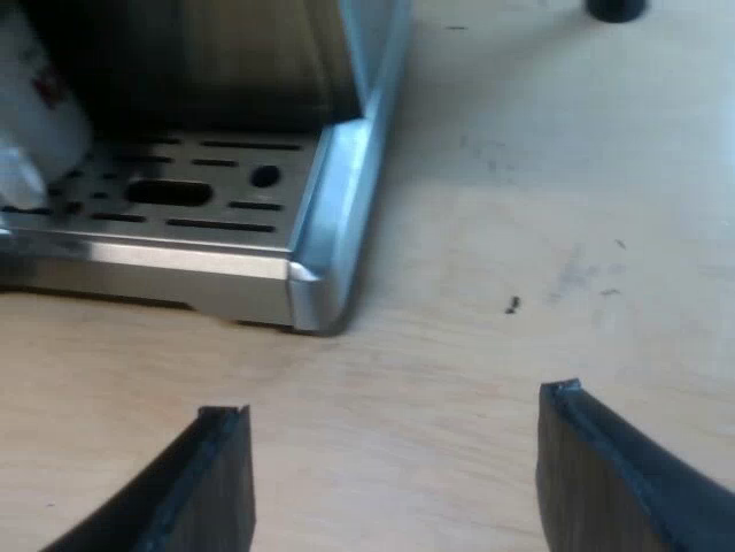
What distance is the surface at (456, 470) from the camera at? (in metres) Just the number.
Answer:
0.362
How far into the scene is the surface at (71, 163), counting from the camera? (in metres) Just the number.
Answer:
0.437
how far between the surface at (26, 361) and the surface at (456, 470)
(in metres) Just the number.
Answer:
0.267
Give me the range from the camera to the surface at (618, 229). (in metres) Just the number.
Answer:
0.439
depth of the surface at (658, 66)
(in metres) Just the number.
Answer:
0.518
